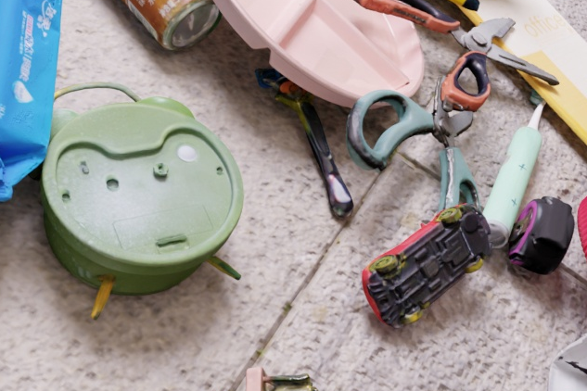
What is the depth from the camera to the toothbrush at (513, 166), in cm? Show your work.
Edges: (542, 101), (491, 244)
Physical size across the line of sight ≈ 12.9 cm
Apparent size = sqrt((542 - 491)^2 + (244 - 101)^2) = 152 px
Focal length ≈ 850 px
Depth = focal length * physical size / apparent size = 850 * 12.9 / 152 = 72.1 cm
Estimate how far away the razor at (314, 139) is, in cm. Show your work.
Edges: (267, 67), (350, 214)
Physical size across the line of sight ≈ 12.8 cm
Apparent size = sqrt((350 - 267)^2 + (214 - 67)^2) = 169 px
Depth = focal length * physical size / apparent size = 850 * 12.8 / 169 = 64.4 cm
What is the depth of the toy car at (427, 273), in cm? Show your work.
Edges: (371, 307), (487, 222)
Physical size across the line of sight ≈ 10.1 cm
Apparent size = sqrt((487 - 371)^2 + (307 - 222)^2) = 144 px
Depth = focal length * physical size / apparent size = 850 * 10.1 / 144 = 59.6 cm
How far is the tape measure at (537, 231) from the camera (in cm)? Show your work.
Edges: (557, 198), (527, 270)
Physical size across the line of sight ≈ 6.1 cm
Apparent size = sqrt((557 - 527)^2 + (270 - 198)^2) = 78 px
Depth = focal length * physical size / apparent size = 850 * 6.1 / 78 = 66.5 cm
